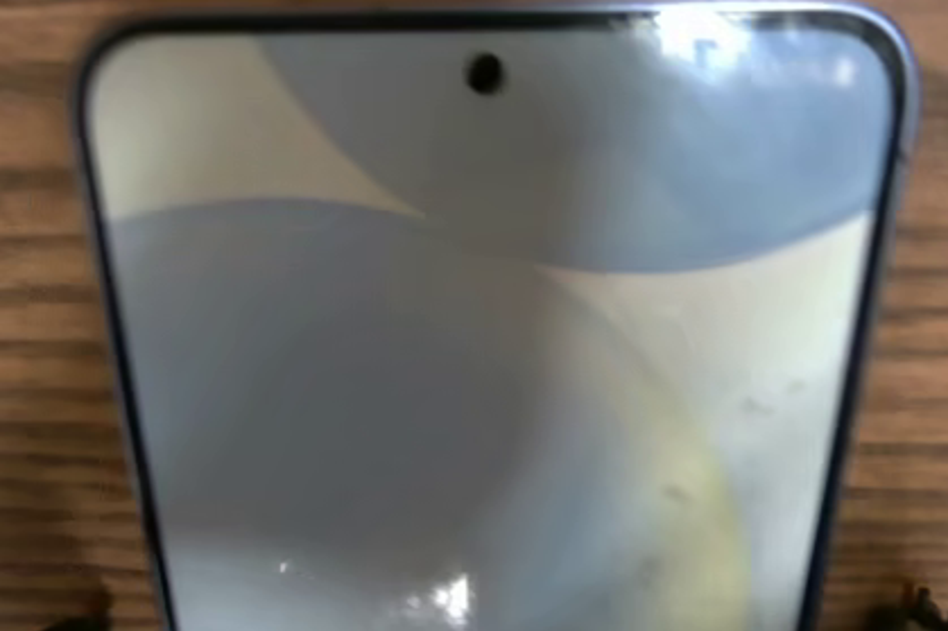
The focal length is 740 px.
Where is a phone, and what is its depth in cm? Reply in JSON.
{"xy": [494, 231], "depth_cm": 7.8}
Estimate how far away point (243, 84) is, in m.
0.072
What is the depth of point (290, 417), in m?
0.085
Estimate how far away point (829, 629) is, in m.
0.095
